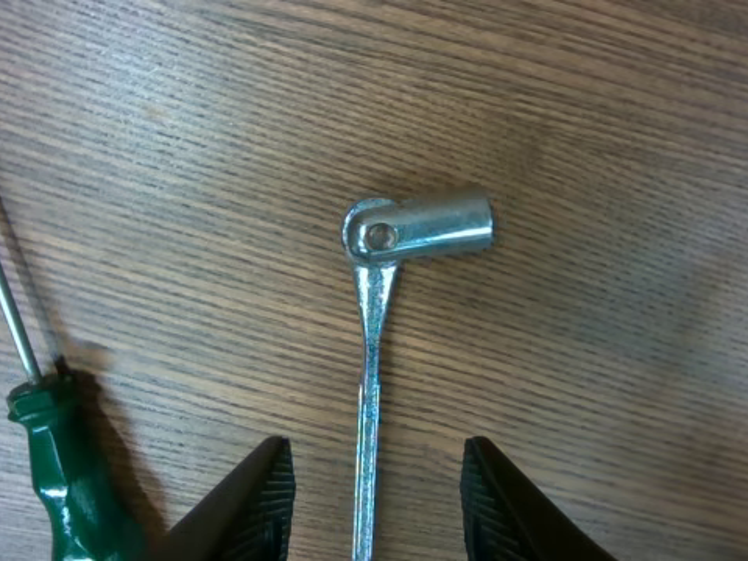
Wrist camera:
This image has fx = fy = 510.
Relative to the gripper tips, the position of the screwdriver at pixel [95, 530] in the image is lower.
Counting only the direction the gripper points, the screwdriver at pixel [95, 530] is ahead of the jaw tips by 1.8 centimetres.
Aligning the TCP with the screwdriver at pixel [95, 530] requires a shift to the left.
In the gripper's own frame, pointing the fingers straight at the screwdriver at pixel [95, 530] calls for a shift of 7.4 centimetres to the left and 4.3 centimetres down.
